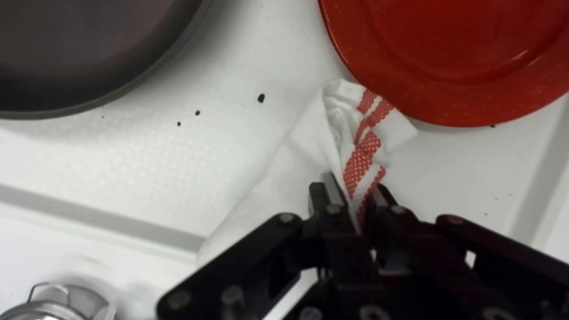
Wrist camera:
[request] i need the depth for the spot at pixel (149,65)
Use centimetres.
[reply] approximately 23.4 centimetres
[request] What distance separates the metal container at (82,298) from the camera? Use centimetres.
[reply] approximately 30.4 centimetres
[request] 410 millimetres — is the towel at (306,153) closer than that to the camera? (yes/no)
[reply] yes
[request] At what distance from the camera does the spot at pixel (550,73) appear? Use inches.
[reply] approximately 10.8 inches
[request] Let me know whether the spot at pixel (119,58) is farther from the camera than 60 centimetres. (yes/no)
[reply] no
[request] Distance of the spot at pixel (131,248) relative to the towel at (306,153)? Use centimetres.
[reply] approximately 21.1 centimetres
